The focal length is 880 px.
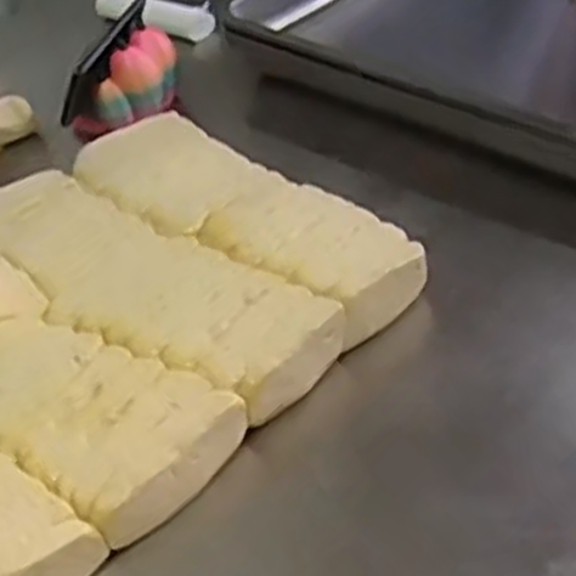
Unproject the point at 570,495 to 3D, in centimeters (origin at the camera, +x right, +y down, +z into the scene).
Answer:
(16.2, 11.9, 48.5)

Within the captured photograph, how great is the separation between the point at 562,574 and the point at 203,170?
0.453 metres

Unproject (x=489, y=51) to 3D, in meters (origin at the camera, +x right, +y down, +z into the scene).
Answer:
(0.256, -0.298, 1.125)

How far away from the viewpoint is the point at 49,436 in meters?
0.556

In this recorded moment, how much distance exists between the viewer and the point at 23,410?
1.889ft

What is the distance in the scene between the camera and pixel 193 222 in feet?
2.244

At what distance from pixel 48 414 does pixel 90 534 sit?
0.093 meters

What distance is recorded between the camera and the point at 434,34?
1168 mm

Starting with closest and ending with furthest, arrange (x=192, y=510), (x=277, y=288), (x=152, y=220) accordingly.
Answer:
(x=192, y=510), (x=277, y=288), (x=152, y=220)

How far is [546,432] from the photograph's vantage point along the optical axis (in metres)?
0.519

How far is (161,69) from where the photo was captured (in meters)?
0.927

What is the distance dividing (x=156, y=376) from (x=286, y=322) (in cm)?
9.0

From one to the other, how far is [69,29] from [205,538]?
4.953ft

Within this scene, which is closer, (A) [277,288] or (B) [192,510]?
(B) [192,510]

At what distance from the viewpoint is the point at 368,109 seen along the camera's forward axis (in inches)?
34.36

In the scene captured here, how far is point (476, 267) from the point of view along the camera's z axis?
671 millimetres

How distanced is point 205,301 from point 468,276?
201 mm

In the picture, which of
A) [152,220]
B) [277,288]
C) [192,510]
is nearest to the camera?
[192,510]

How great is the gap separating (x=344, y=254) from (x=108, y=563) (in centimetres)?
25.8

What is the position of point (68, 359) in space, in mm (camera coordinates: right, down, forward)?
(-142, 48, 603)

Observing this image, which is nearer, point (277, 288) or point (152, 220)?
point (277, 288)

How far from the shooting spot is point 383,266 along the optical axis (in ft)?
2.057
